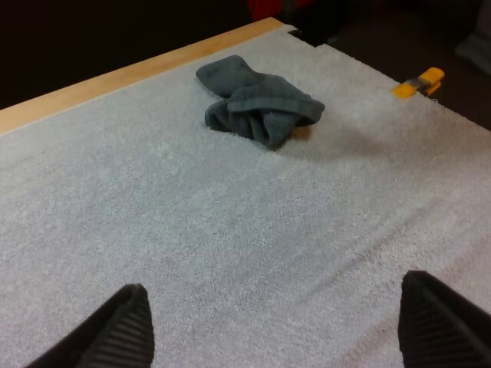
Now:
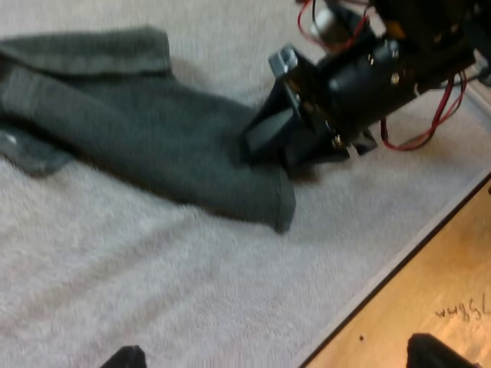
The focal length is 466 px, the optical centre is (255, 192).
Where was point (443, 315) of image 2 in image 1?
out of view
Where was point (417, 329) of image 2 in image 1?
out of view
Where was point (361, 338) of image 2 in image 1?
out of view
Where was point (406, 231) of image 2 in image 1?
out of view
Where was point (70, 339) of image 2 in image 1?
out of view
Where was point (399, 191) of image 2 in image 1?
out of view
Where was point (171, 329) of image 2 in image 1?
out of view
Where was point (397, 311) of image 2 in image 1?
out of view
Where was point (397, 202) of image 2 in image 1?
out of view
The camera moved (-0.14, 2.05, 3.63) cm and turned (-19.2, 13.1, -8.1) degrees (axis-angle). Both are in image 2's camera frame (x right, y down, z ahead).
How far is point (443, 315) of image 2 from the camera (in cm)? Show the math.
In image 1: out of view, so can't triangulate
Depth by eye ≈ 37.4 cm
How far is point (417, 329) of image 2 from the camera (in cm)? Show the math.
In image 1: out of view, so can't triangulate
Depth by eye ≈ 36.3 cm
